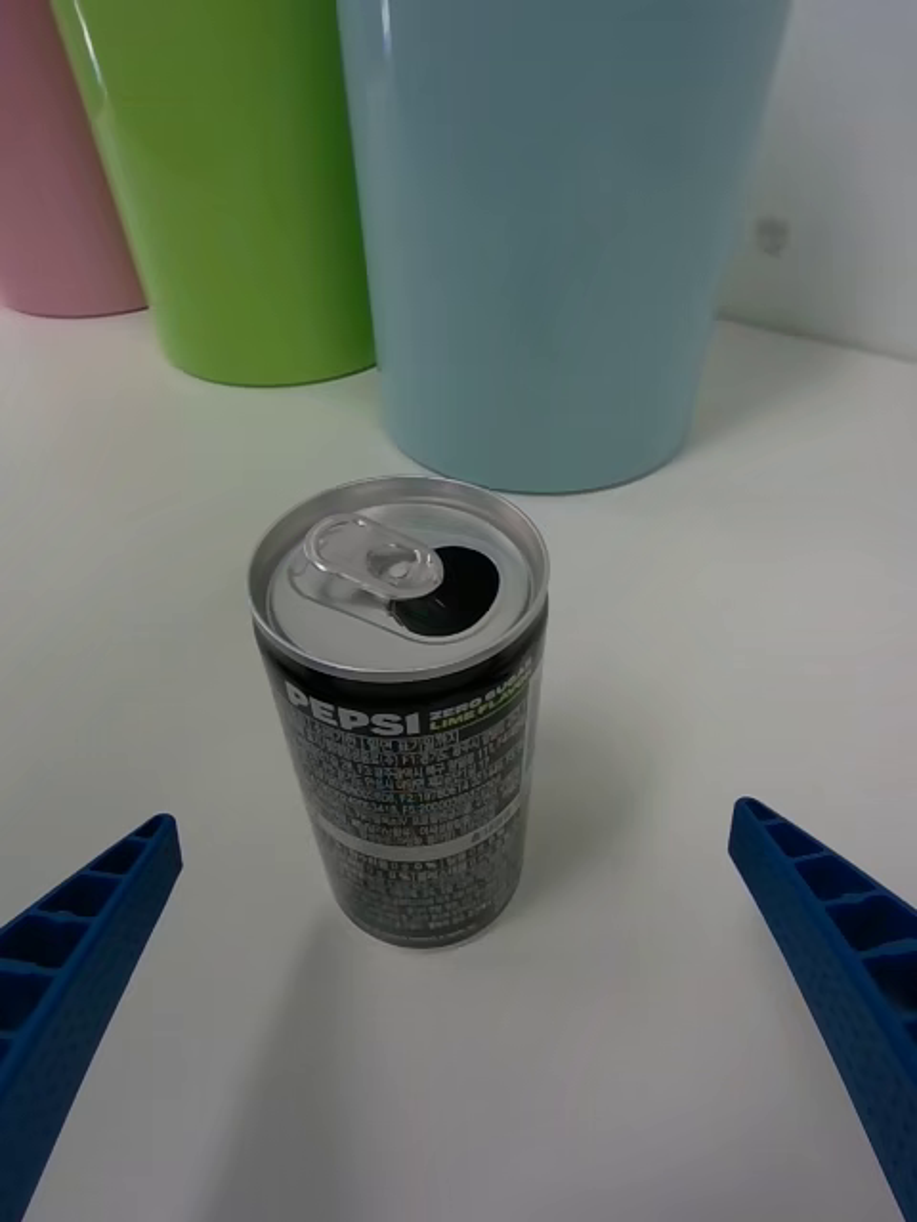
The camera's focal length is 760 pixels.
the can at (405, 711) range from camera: 11.8 centimetres
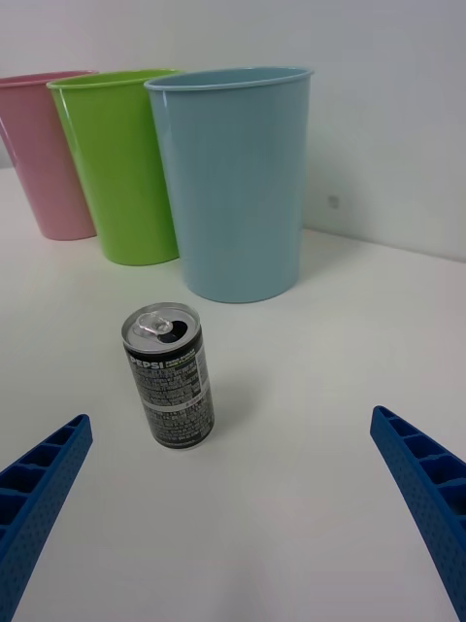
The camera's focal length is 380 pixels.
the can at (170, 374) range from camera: 24.3 centimetres
